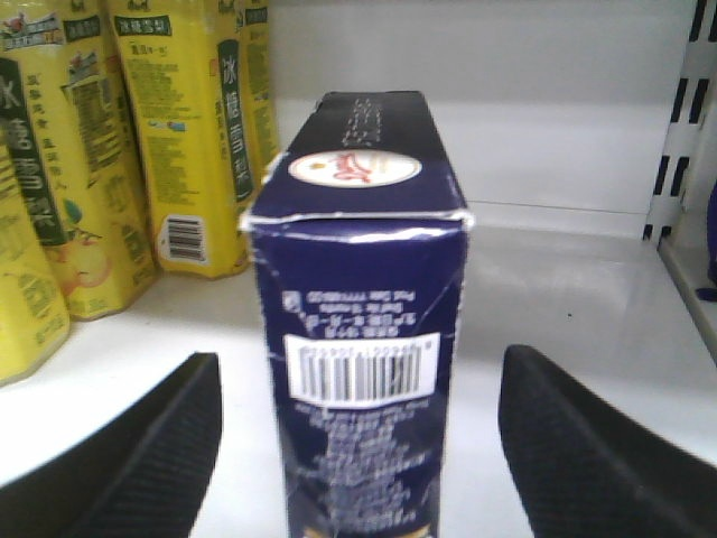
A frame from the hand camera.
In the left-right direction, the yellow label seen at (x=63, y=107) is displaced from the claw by 5.3in left.
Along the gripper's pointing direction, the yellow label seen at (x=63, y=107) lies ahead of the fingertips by 6.5in.
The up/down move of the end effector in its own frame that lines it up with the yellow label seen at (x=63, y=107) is 1.6in up.
